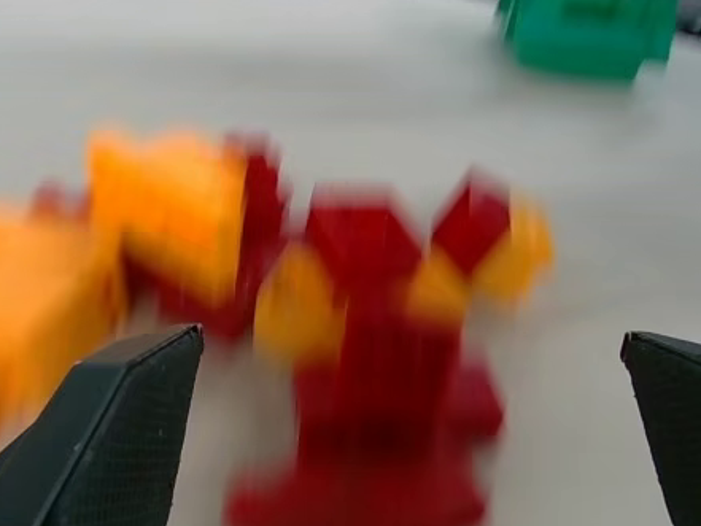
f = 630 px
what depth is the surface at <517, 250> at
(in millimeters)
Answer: 214
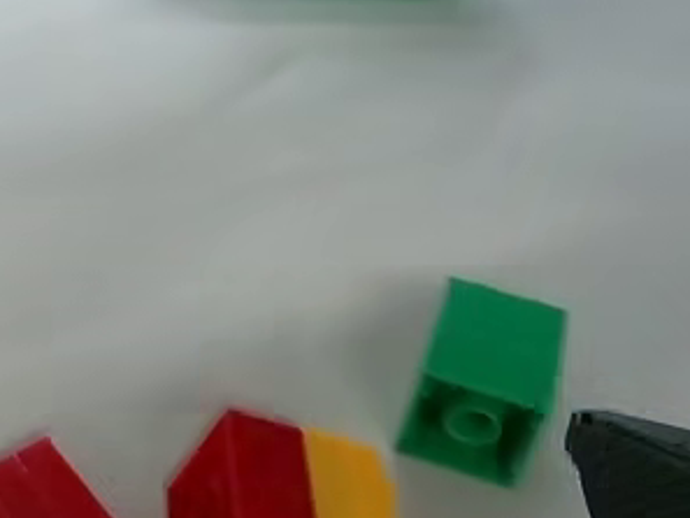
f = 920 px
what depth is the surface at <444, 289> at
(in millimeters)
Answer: 262
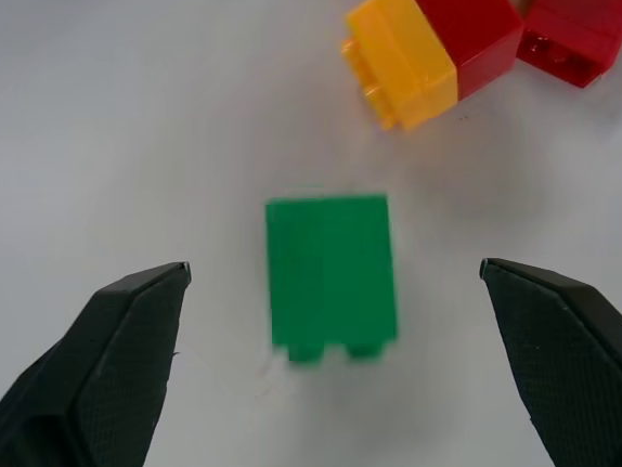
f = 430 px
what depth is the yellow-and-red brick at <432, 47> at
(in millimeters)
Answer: 114
